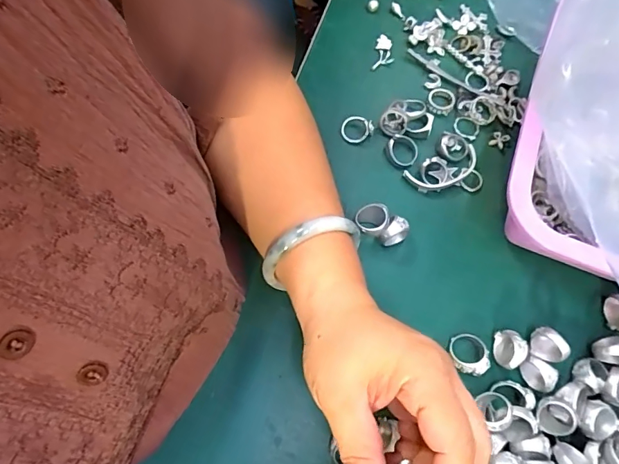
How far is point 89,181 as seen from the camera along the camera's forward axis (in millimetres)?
186

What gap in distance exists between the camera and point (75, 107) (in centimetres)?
17.6

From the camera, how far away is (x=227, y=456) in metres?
0.295

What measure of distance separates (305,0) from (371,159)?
84.5 centimetres

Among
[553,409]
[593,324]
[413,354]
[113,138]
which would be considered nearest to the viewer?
[113,138]

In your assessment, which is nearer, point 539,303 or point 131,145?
point 131,145

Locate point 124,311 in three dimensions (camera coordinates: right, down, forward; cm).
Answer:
(-8.7, 3.7, 20.7)

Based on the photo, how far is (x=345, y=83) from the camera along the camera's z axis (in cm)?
38.5

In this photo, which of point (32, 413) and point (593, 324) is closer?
point (32, 413)

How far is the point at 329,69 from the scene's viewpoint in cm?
38.9

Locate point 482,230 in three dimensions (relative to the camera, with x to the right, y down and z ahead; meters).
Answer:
(0.138, -0.001, 0.349)

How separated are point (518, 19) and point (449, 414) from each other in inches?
14.84

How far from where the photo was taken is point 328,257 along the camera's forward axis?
0.842 ft

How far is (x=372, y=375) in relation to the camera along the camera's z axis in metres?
0.215

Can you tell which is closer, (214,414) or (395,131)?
(214,414)

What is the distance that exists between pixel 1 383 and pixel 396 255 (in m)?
0.255

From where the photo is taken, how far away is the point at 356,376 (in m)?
0.216

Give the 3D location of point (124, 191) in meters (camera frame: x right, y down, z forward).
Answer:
(-0.084, -0.018, 0.198)

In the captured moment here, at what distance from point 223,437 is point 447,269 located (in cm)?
20.3

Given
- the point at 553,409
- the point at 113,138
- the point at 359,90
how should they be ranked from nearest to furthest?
the point at 113,138 → the point at 553,409 → the point at 359,90

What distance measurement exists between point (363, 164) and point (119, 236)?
21.7cm

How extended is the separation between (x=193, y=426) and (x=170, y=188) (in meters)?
0.173

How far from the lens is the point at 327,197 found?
28.5 centimetres
